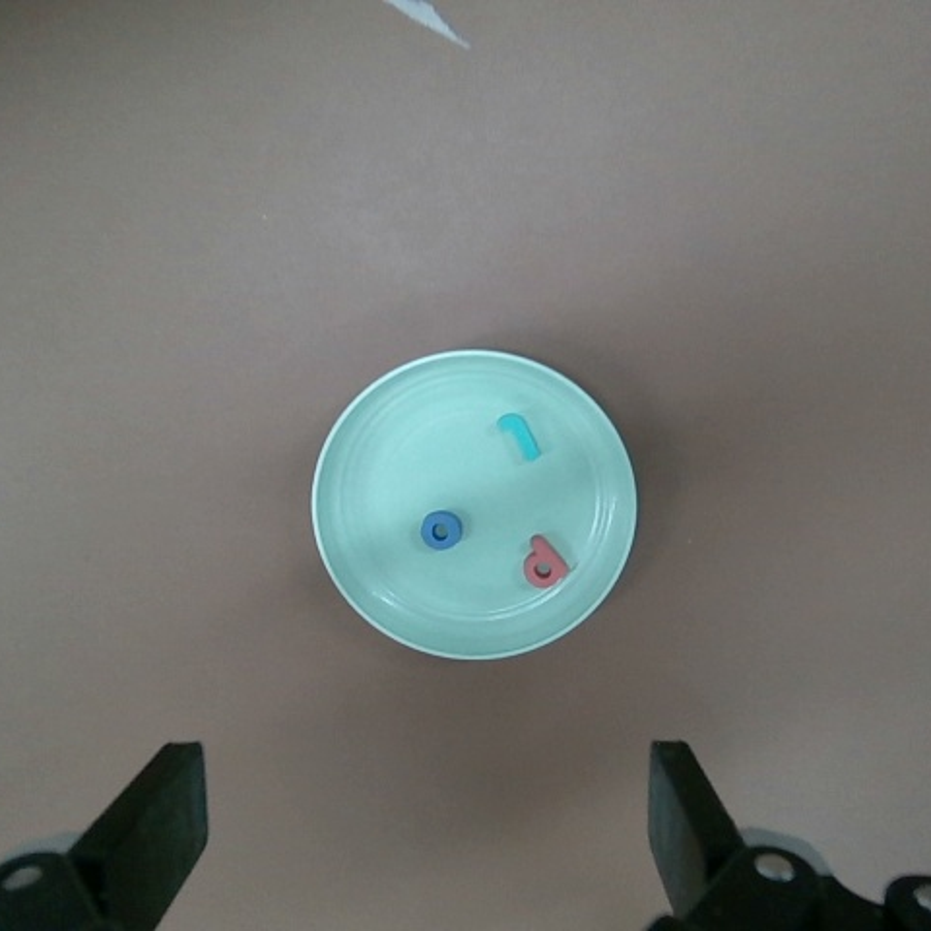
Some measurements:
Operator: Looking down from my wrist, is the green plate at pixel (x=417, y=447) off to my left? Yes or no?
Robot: Yes
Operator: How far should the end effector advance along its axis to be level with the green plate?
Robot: About 31.1 cm
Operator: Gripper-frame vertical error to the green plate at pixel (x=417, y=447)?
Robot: 5.2 cm up
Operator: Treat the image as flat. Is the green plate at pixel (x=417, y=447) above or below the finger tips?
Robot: Above
